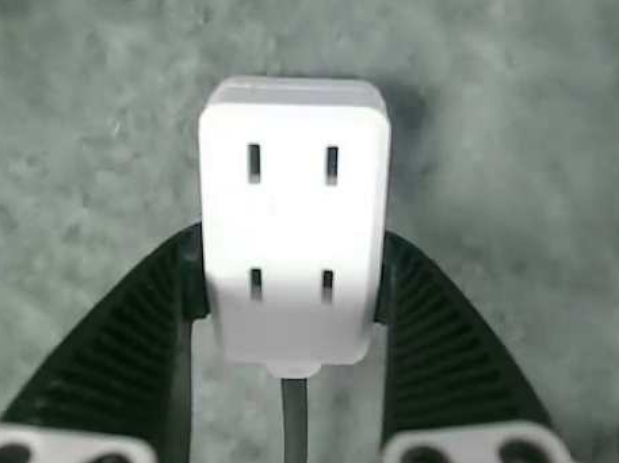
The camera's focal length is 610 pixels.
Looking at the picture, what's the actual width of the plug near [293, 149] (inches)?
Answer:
I'd put it at 1.3 in.
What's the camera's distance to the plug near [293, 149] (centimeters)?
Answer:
About 10.1 cm from the camera.
